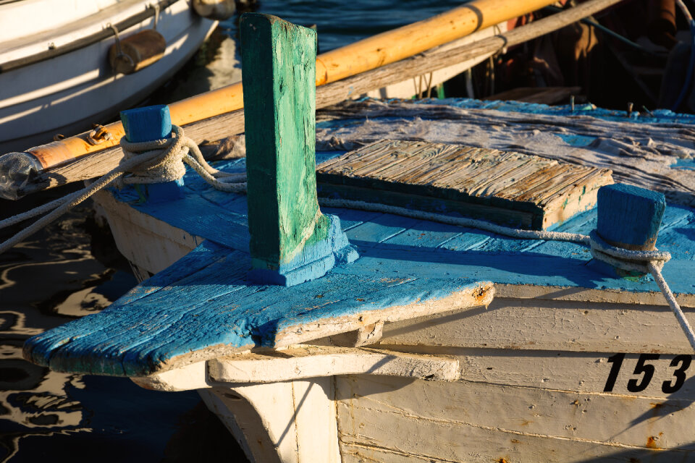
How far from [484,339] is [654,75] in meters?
5.17

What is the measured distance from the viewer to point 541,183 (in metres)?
2.73

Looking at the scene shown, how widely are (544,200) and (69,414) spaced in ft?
8.84

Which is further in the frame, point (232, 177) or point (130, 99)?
point (130, 99)

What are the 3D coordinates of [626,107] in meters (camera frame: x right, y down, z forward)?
(2.60, -1.16, 6.58)

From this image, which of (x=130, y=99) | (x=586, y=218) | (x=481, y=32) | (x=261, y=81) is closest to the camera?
(x=261, y=81)

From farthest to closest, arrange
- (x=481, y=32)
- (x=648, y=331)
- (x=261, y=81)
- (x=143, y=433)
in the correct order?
1. (x=481, y=32)
2. (x=143, y=433)
3. (x=648, y=331)
4. (x=261, y=81)

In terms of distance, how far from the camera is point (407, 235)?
2.64 metres

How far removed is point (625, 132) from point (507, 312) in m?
1.88

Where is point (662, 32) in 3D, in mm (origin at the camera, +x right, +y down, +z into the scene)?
(3192, -2012, 7148)

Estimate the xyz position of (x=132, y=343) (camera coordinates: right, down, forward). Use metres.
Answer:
(-0.55, 0.29, 1.80)

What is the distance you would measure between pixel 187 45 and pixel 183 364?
8323 millimetres

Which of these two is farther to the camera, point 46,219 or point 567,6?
point 567,6

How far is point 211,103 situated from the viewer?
4129 mm

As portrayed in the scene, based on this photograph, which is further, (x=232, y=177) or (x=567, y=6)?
(x=567, y=6)

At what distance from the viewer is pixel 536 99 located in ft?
19.1

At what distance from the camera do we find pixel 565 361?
2396 mm

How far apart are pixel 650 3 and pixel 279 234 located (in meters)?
6.55

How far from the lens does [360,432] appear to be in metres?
2.62

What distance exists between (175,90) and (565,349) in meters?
7.68

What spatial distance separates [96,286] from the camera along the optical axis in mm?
4809

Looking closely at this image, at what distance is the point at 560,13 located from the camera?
621cm

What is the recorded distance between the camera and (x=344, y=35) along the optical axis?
11148 mm
